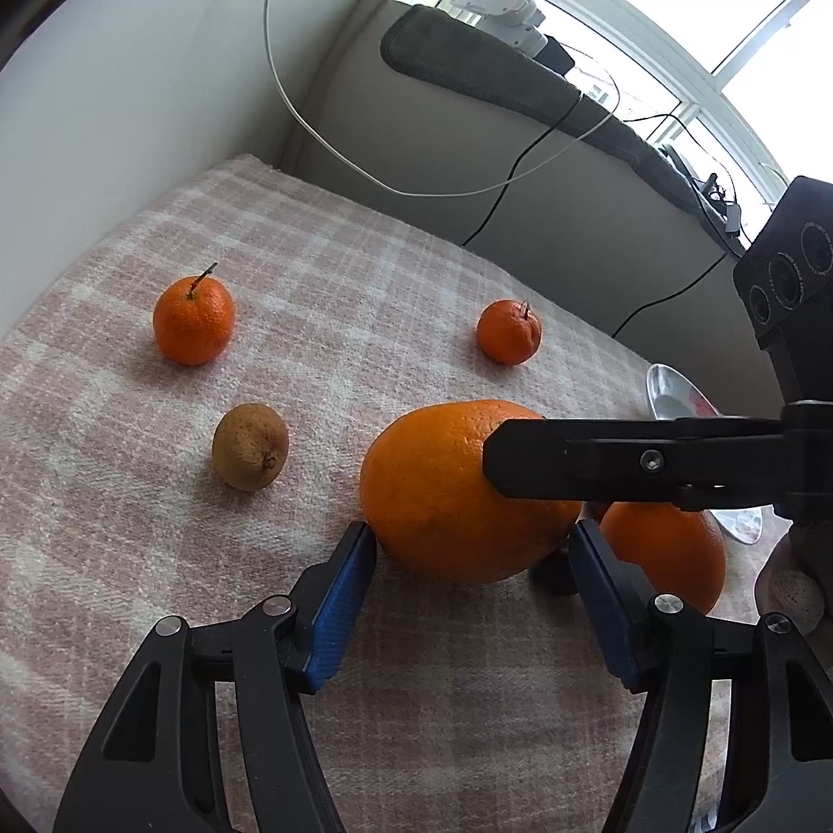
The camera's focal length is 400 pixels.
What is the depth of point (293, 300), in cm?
18.3
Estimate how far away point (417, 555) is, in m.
0.103
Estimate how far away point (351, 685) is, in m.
0.101
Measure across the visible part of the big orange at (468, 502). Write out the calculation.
Real size ≈ 5.4 cm
Endpoints: (425, 407), (502, 578)
Size in pixels = sqrt((502 - 425)^2 + (578 - 407)^2) = 188 px
